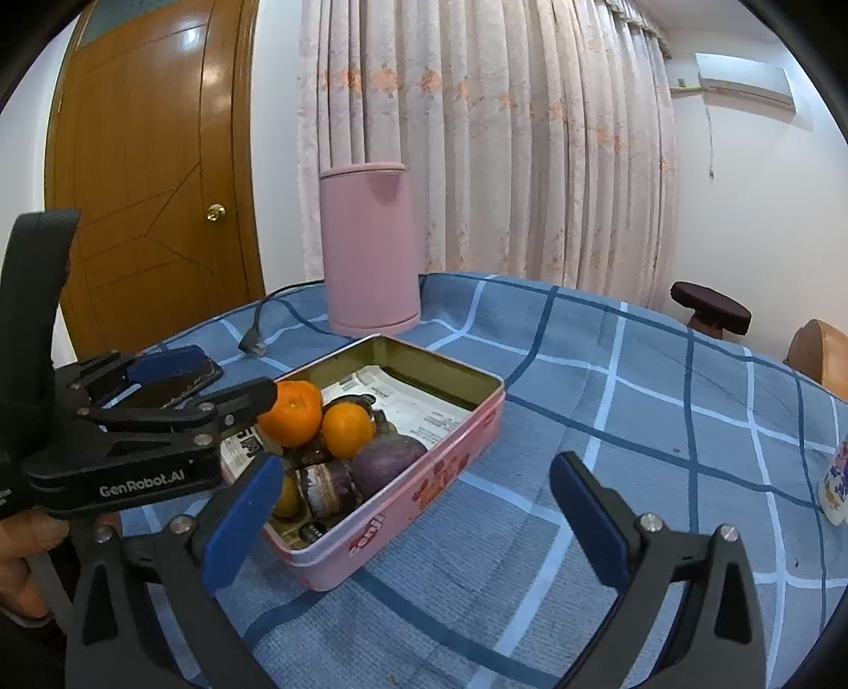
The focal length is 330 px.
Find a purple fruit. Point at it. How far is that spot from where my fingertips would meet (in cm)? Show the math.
Where the fingertips would meet: pixel (417, 452), depth ≈ 12.9 cm
Purple fruit: pixel (384, 458), depth ≈ 18.1 cm
Ahead = object depth - fingertip depth = 18.1 - 12.9 = 5.2 cm
Right of the fingertips ≈ -1.8 cm
Down from the fingertips ≈ 1.8 cm
Distance = sqrt(ahead^2 + right^2 + down^2) = sqrt(5.2^2 + (-1.8)^2 + 1.8^2) = 5.8 cm
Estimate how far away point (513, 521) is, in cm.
18.8
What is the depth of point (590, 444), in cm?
24.2
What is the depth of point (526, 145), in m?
1.066
